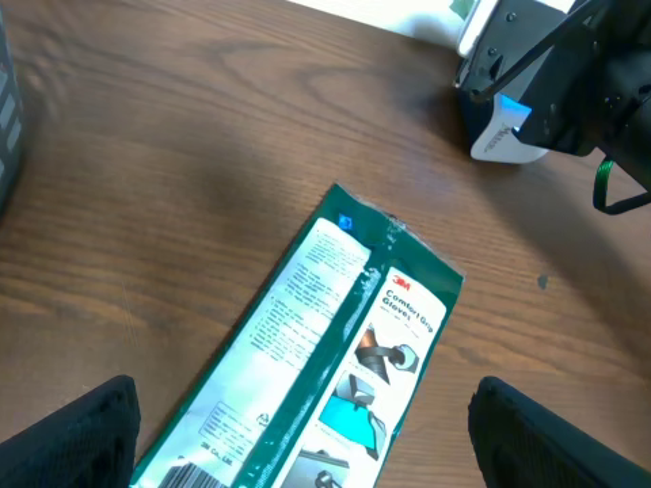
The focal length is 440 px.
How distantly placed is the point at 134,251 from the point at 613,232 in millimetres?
479

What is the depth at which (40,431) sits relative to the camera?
2.60 inches

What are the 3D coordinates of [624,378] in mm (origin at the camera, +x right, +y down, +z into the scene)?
(272, 123, 413)

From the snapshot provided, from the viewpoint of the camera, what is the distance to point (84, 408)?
0.254 feet

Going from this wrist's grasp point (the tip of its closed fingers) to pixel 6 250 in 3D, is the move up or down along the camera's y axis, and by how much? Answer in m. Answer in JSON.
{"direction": "up", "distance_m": 0.030}

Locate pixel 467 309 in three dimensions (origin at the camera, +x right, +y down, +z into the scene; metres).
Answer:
(0.122, 0.057, 0.386)

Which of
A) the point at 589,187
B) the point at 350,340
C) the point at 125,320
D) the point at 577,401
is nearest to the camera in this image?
the point at 125,320

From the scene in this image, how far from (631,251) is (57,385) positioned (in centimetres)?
54.5

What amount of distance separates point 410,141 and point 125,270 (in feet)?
0.950

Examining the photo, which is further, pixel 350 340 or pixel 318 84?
pixel 318 84

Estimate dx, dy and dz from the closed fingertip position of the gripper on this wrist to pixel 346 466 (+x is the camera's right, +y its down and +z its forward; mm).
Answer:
(20, 110, 190)

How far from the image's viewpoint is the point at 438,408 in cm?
34.3

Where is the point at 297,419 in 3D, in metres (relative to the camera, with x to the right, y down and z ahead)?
(-0.018, 0.115, 0.288)

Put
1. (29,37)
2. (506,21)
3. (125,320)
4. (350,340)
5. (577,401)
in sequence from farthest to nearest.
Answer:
1. (577,401)
2. (29,37)
3. (350,340)
4. (125,320)
5. (506,21)

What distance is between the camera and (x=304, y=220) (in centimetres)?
36.8

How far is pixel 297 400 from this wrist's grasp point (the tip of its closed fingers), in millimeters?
210

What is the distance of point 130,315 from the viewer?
29.5cm

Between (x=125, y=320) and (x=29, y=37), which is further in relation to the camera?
(x=29, y=37)

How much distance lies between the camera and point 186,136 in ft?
1.190

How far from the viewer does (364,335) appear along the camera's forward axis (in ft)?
1.065

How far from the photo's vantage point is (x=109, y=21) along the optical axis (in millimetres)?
381

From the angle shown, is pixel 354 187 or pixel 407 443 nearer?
pixel 407 443

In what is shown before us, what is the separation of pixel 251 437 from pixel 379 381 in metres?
0.096

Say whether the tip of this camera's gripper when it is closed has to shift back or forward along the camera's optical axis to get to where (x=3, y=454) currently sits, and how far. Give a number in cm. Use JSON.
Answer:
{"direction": "back", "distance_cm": 3.6}

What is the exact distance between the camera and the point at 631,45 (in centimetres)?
27.9

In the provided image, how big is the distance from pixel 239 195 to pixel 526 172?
1.020ft

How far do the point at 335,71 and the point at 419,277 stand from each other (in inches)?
8.96
